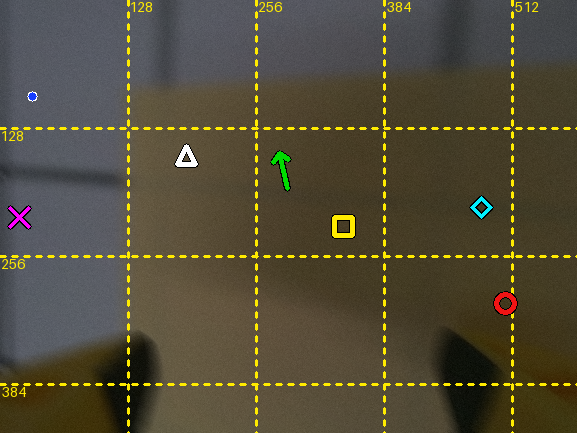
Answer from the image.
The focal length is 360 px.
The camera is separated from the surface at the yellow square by 11.3 cm.
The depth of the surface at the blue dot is 16.4 cm.
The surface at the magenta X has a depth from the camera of 17.4 cm.
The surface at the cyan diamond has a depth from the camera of 9.8 cm.
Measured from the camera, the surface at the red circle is 9.8 cm away.
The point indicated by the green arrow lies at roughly 12.0 cm from the camera.
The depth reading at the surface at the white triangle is 13.4 cm.
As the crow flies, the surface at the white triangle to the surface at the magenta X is 10.5 cm.
